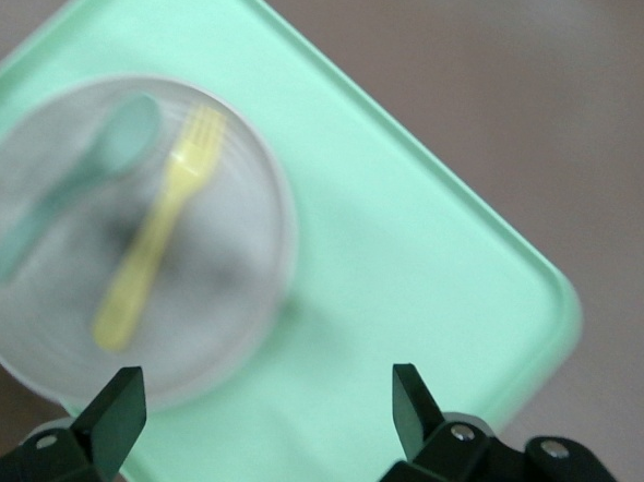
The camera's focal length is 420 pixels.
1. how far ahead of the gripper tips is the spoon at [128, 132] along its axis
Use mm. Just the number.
113
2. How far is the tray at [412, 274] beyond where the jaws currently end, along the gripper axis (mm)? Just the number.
99
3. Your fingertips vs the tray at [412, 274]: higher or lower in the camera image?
lower
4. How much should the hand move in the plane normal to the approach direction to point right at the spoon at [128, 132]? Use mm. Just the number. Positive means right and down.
(-94, -104)
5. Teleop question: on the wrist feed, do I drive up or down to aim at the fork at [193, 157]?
up
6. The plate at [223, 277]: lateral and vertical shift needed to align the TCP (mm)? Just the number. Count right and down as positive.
(-34, -14)
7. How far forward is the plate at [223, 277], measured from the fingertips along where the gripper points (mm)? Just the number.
102
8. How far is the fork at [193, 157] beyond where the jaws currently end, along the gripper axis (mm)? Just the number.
117
